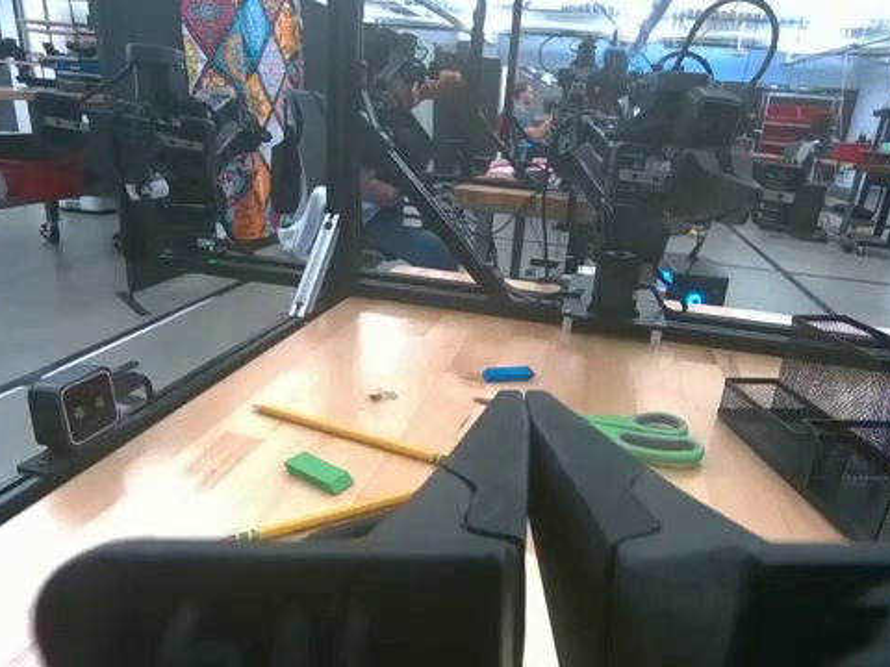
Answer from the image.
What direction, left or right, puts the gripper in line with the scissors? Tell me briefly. Right.
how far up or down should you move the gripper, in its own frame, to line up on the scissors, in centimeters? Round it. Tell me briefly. Offset is 20 cm down.
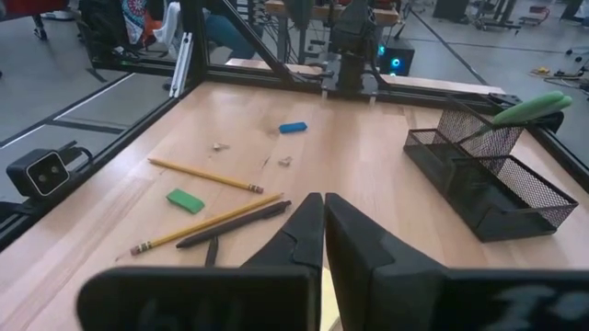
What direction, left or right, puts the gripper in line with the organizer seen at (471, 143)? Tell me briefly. Right.
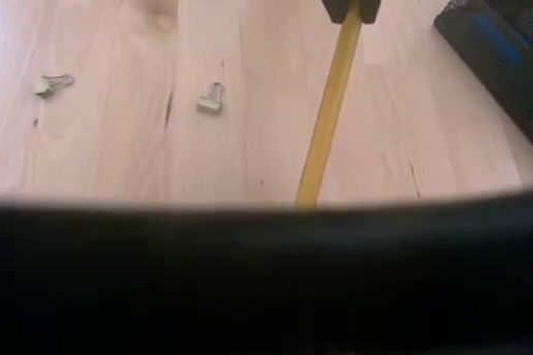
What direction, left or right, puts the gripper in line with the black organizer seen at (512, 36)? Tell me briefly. Right.
